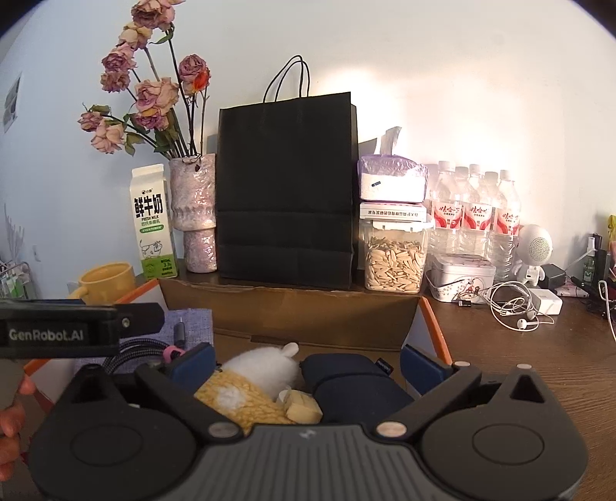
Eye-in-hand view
Tell which is farther away: the surface at (521, 319) or the surface at (221, 282).
surface at (221, 282)

The surface at (225, 141) is how far from the camera, in mm? Digits only.
461

Is the surface at (347, 344) or the surface at (336, 72) the nearer one?
surface at (347, 344)

